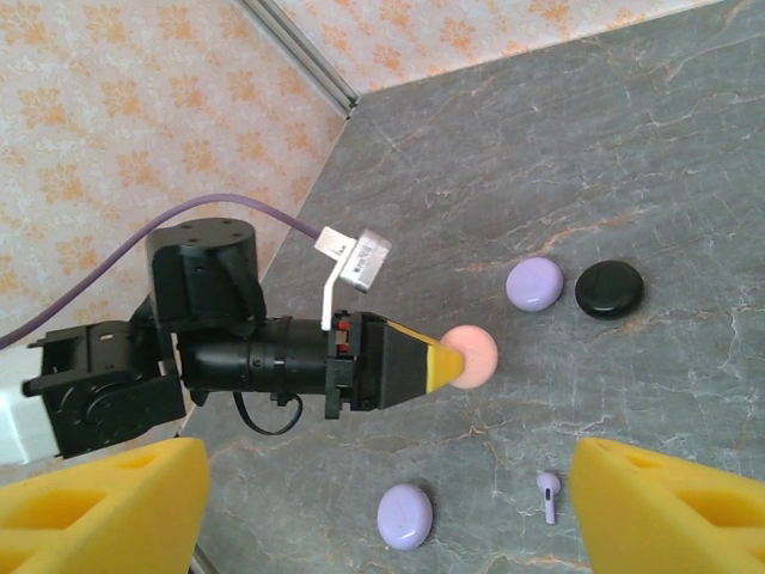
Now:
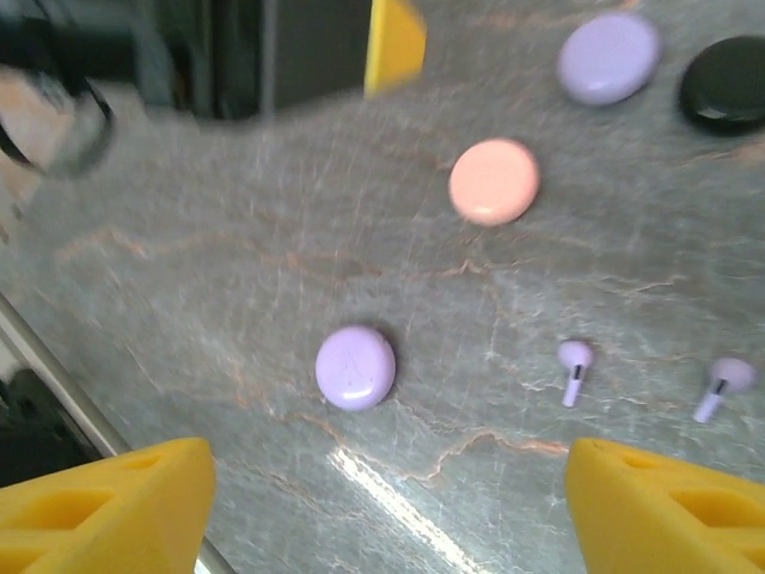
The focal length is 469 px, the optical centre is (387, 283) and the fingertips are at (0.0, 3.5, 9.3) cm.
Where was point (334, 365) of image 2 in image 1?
[388, 515]
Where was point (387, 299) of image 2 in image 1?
[424, 462]
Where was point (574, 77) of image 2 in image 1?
[517, 296]
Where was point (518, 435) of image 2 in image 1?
[522, 554]
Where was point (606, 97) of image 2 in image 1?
[539, 306]
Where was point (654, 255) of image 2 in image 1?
[588, 403]
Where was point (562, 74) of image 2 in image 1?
[510, 296]
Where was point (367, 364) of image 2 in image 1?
[411, 511]
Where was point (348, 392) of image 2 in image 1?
[400, 535]
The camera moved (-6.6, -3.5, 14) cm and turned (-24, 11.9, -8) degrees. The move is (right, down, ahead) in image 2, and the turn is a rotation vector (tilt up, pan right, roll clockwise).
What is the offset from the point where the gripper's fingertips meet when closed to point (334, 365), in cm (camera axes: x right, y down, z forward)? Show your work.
In image 1: (388, 515)
Lens distortion: small
Corrected for the turn = (388, 515) rotated by (24, -11.9, 8) degrees = (276, 296)
Shift in y = 296 - 365 = -69 px
Pixels from centre = 296 - 283 = 13 px
Depth = (focal length * move down - pixels from centre * move ahead) / shift = (469 * (-3.5) - 13 * 14) / (-69) = (-1641.5 - 182) / (-69) = -1823.5 / (-69) = 26.4 cm
Right of the camera = (x - centre x) * depth / focal length = (334 - 387) * 26.4 / 469 = -3.0 cm
Down from the camera = (y - centre y) * depth / focal length = (365 - 283) * 26.4 / 469 = 4.6 cm
Offset = (right, down, depth) - fingertips = (-3.0, 4.6, 26.4) - (0.0, 3.5, 9.3) = (-3.0, 1.1, 17.1) cm
Between the fingers? no
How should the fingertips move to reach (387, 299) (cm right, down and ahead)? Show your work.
In image 1: (424, 462)
Lens distortion: small
Corrected for the turn = (424, 462) rotated by (24, -11.9, 8) degrees = (315, 255)
Shift in x = 315 - 387 = -72 px
Pixels from centre = 315 - 387 = -72 px
Depth = (focal length * move right - pixels from centre * move ahead) / shift = (469 * (-6.6) - (-72) * 14) / (-72) = (-3095.4 - (-1008)) / (-72) = -2087.4 / (-72) = 29.0 cm
Right of the camera = (x - centre x) * depth / focal length = (387 - 387) * 29.0 / 469 = 0.0 cm
Down from the camera = (y - centre y) * depth / focal length = (299 - 283) * 29.0 / 469 = 1.0 cm
Offset = (right, down, depth) - fingertips = (0.0, 1.0, 29.0) - (0.0, 3.5, 9.3) = (0.0, -2.5, 19.7) cm
Between the fingers? no
